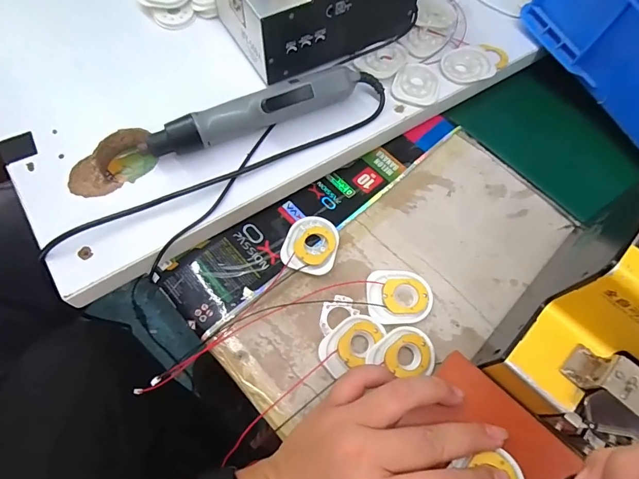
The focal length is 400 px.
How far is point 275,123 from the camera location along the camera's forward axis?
1.315 feet

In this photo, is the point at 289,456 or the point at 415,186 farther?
the point at 415,186

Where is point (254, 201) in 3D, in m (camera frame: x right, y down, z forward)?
(-0.062, -0.037, 0.379)

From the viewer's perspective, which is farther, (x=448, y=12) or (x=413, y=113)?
(x=448, y=12)

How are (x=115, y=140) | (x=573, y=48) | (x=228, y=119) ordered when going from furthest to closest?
(x=573, y=48), (x=115, y=140), (x=228, y=119)

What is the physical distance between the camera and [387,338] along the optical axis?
12.97 inches

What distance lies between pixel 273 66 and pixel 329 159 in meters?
0.107

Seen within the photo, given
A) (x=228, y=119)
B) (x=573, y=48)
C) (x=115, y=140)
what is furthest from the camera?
(x=573, y=48)

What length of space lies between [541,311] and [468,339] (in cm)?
8.4

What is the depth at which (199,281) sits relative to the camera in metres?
0.353

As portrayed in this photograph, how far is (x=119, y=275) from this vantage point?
0.335m

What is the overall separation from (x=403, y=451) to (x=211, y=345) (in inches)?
6.79

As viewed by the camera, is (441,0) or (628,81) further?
(441,0)

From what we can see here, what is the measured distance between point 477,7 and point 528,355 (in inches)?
16.88

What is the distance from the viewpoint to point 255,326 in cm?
34.1

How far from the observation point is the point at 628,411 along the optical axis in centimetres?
23.0

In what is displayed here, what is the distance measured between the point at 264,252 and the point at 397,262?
0.126 meters

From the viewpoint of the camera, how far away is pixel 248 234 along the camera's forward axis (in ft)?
1.240

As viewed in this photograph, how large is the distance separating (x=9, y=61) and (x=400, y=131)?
462 millimetres

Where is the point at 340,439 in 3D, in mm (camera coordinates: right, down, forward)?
(14, 127, 252)

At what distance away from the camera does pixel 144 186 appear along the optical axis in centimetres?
37.3

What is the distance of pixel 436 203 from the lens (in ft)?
1.325

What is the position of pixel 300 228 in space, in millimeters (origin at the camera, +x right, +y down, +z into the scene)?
(-18, -11, 378)
